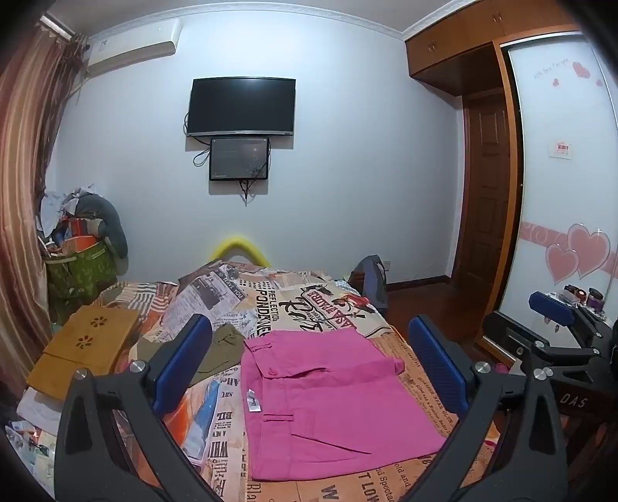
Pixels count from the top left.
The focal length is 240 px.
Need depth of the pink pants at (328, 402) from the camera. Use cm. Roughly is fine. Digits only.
36
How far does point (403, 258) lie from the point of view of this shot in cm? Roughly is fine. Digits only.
212
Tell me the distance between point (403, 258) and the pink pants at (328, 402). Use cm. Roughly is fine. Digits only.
197
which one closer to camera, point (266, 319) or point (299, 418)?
point (299, 418)
